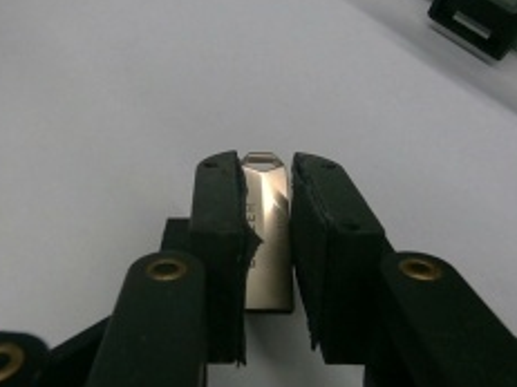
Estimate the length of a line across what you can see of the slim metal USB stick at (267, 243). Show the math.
True size ≈ 3.1 cm
Endpoints: (266, 152), (268, 311)
Size in the image = √((268 − 266)² + (311 − 152)²) = 159 px
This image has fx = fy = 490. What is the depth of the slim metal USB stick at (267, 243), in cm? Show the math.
Distance from the camera = focal length × true size ÷ size in the image = 490 × 3.1 ÷ 159 = 9.6 cm
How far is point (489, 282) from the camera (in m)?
0.113
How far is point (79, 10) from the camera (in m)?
0.164
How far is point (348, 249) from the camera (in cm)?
7.2
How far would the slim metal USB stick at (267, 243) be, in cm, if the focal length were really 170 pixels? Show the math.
Distance from the camera = focal length × true size ÷ size in the image = 170 × 3.1 ÷ 159 = 3.3 cm
